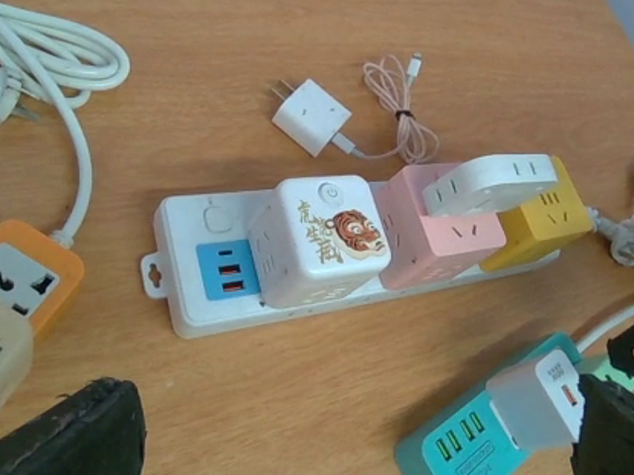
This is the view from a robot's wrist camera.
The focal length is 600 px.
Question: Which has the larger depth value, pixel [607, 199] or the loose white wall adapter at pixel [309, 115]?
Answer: Pixel [607, 199].

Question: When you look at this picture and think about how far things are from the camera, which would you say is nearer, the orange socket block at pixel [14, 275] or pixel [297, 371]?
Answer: The orange socket block at pixel [14, 275].

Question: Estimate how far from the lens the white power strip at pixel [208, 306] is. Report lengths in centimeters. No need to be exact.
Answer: 33 centimeters.

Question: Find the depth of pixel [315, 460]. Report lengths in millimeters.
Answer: 352 millimeters.

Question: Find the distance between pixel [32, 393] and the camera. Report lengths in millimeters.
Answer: 310 millimeters.

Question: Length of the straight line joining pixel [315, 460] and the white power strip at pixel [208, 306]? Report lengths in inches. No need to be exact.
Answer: 4 inches.

